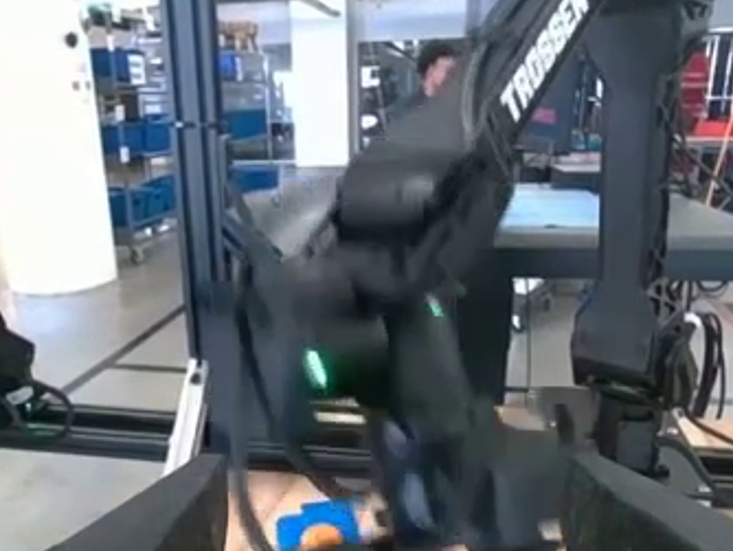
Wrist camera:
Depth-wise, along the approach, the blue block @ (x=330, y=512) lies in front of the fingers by 14 inches.
